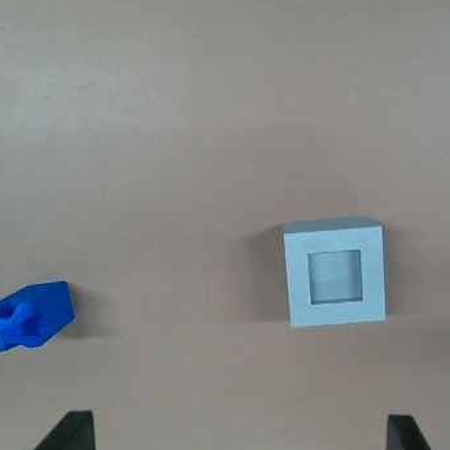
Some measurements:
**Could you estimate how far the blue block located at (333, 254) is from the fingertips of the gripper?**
About 0.325 meters straight-line.

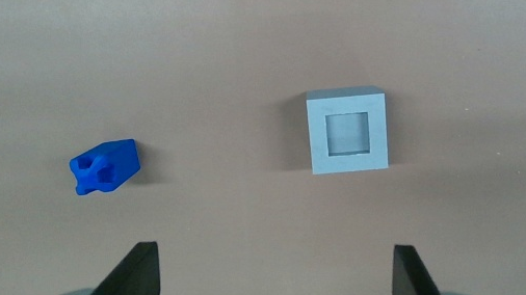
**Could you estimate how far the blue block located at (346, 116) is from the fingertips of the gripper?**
About 0.326 meters straight-line.

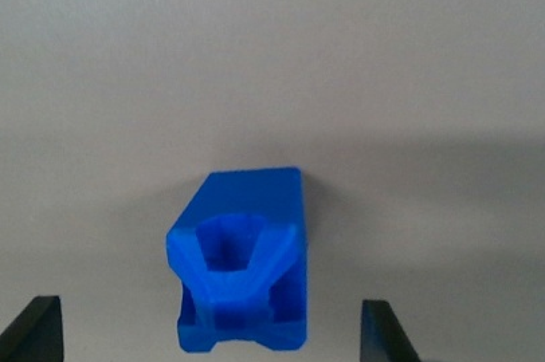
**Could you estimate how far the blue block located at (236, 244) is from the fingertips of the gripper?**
About 0.027 meters straight-line.

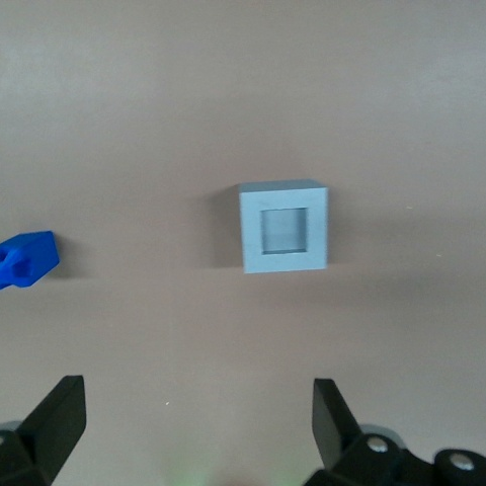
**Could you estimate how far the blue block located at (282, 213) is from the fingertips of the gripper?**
About 0.291 meters straight-line.

